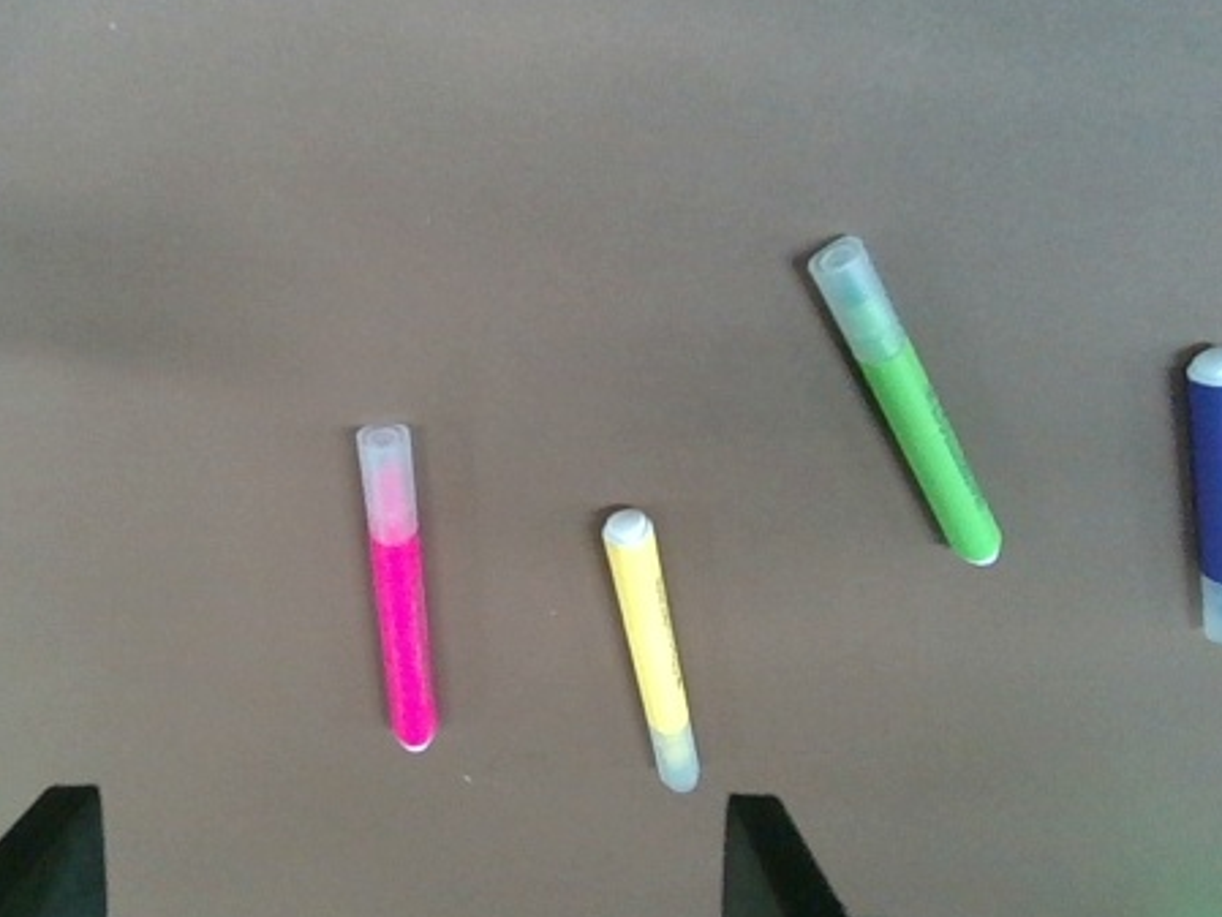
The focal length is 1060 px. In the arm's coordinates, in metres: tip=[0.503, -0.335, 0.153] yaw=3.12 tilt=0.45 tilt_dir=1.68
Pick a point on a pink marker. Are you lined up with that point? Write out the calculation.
Pink marker: pixel (382, 444)
Going straight down, the gripper lands at: (402, 385)
Offset right in the picture ≈ -0.007 m
Offset up in the picture ≈ -0.017 m
Picture right, in the arm's axes = (cos(yaw), sin(yaw)) = (cos(3.12), sin(3.12)) = (-1.000, 0.022)
Picture up, in the arm's axes = (-sin(yaw), cos(yaw)) = (-0.022, -1.000)
Move = offset right * picture right + offset up * picture up = -0.007 * (-1.000, 0.022) + (-0.017) * (-0.022, -1.000) = (0.007, 0.017) m
Target = tip + move = (0.503, -0.335) + (0.007, 0.017) = (0.510, -0.318) m
Length of the move = sqrt(0.007^2 + 0.017^2) = 0.018 m
Lined up (within 0.02 m)? 0.018 < 0.02, so yes
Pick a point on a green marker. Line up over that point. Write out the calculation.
Green marker: pixel (842, 270)
Going straight down, the gripper lands at: (402, 385)
Offset right in the picture ≈ 0.122 m
Offset up in the picture ≈ 0.033 m
Picture right, in the arm's axes = (cos(yaw), sin(yaw)) = (cos(3.12), sin(3.12)) = (-1.000, 0.022)
Picture up, in the arm's axes = (-sin(yaw), cos(yaw)) = (-0.022, -1.000)
Move = offset right * picture right + offset up * picture up = 0.122 * (-1.000, 0.022) + 0.033 * (-0.022, -1.000) = (-0.123, -0.030) m
Target = tip + move = (0.503, -0.335) + (-0.123, -0.030) = (0.380, -0.365) m
Length of the move = sqrt((-0.123)^2 + (-0.030)^2) = 0.127 m
Lined up before the move (within 0.02 m)? 0.127 >= 0.02, so no
